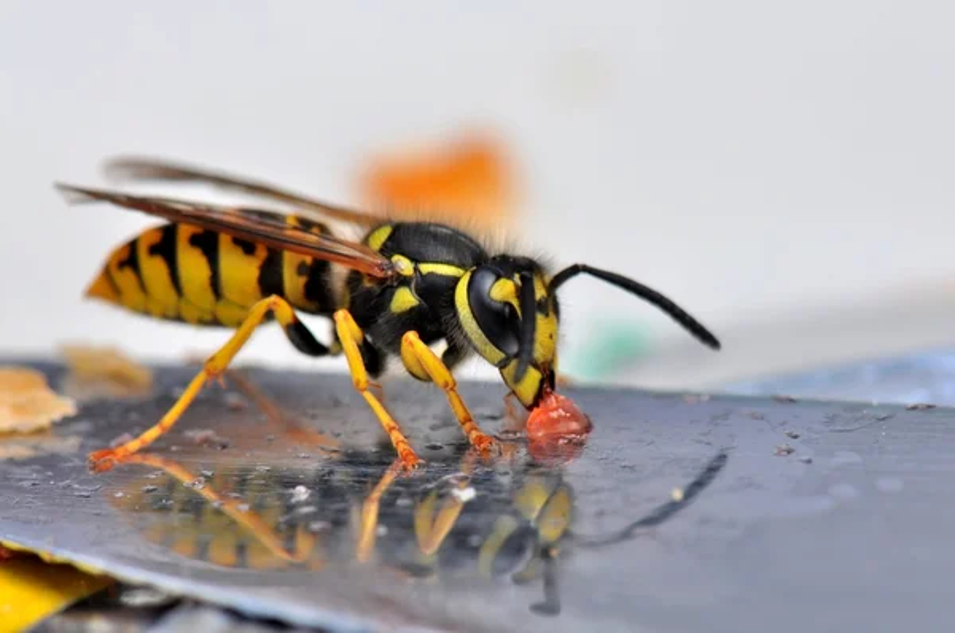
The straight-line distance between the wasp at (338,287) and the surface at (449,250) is 0.2 inches.
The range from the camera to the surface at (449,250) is 2.2 inches.
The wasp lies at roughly 2.4 inches from the camera.
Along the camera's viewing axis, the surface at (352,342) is 2.2 inches out.
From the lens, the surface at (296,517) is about 1.8 inches away.
